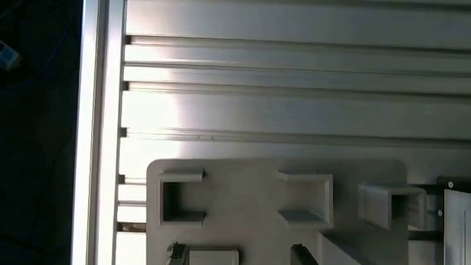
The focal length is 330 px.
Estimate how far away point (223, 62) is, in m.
0.28
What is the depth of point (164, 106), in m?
0.28
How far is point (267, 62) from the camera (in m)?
0.28
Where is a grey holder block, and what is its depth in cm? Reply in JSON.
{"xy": [381, 202], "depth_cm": 24.1}
